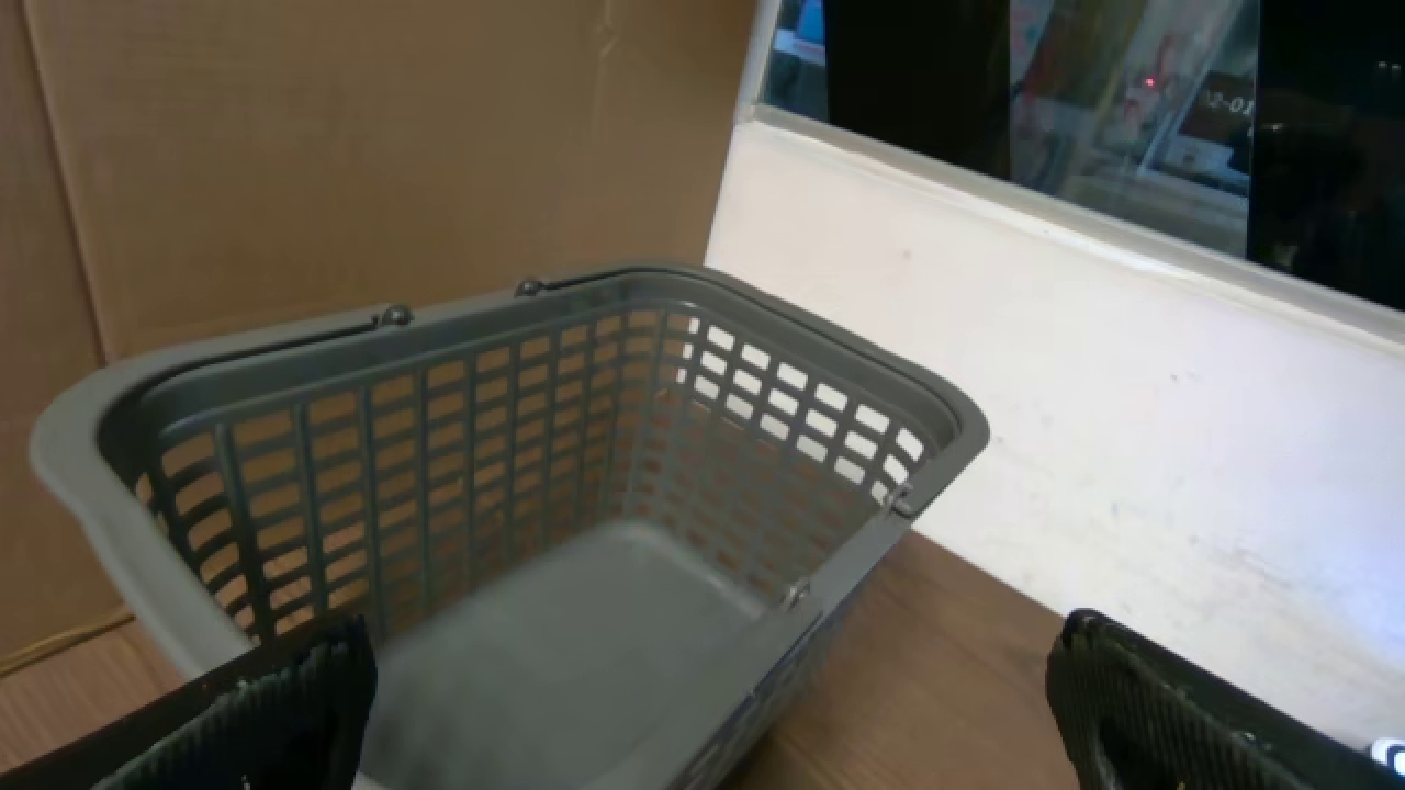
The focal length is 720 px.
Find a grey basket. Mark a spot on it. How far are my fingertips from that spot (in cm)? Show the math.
Where the fingertips would meet: at (701, 648), depth ≈ 9.5 cm
Grey basket: at (374, 461), depth ≈ 42.4 cm
Ahead = object depth − fingertip depth = 42.4 − 9.5 = 32.9 cm
Right of the fingertips ≈ -19.9 cm
Down from the fingertips ≈ 0.5 cm
Straight-line distance = √(ahead² + right² + down²) = √(32.9² + (-19.9)² + 0.5²) = 38.5 cm
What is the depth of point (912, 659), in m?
0.64
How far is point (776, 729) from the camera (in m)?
0.55
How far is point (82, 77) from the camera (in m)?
0.36
